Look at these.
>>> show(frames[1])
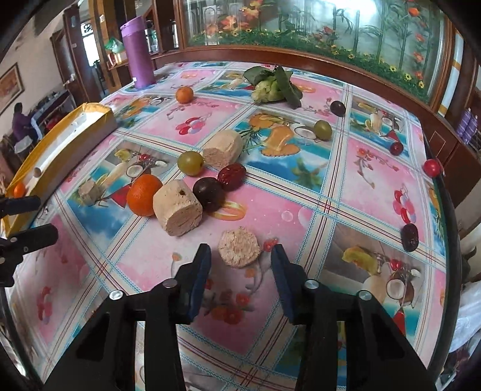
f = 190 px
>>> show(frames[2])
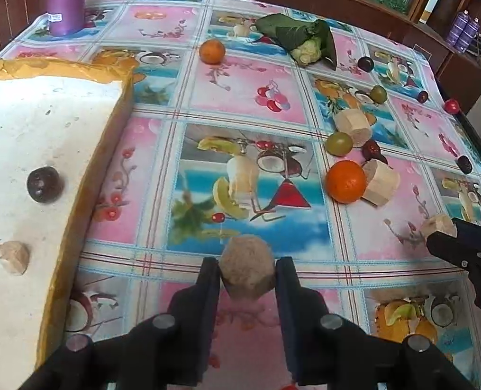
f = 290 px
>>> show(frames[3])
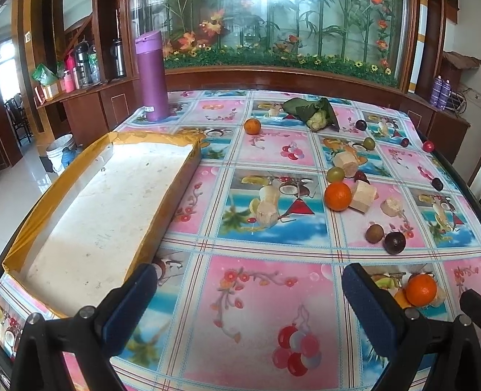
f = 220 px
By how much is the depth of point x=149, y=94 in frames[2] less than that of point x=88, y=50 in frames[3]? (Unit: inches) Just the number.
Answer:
33.3
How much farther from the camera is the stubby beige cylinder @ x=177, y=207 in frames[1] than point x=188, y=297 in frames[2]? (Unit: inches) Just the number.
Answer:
1.0
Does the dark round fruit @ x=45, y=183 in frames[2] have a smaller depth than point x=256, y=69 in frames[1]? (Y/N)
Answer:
Y
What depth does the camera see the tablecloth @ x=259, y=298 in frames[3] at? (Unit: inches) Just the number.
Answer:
7.1
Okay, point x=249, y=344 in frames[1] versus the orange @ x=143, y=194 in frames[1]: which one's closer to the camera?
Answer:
point x=249, y=344 in frames[1]
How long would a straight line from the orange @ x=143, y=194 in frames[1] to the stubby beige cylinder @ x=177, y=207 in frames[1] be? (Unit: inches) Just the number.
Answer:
1.5
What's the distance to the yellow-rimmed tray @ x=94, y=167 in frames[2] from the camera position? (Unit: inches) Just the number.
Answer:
6.7
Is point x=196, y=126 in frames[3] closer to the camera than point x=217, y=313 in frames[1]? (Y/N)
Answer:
N
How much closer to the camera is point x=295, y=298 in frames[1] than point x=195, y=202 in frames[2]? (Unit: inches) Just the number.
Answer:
5.7
